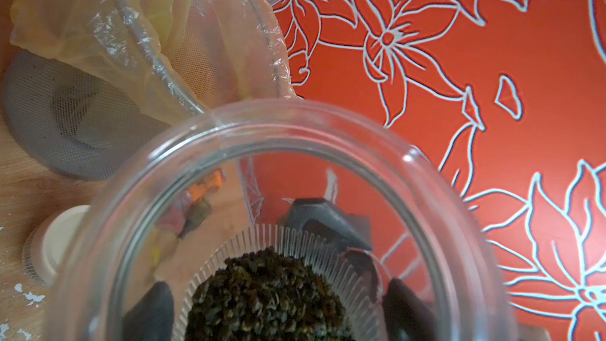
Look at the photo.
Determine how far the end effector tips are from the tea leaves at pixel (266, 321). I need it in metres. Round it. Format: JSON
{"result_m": 0.02}

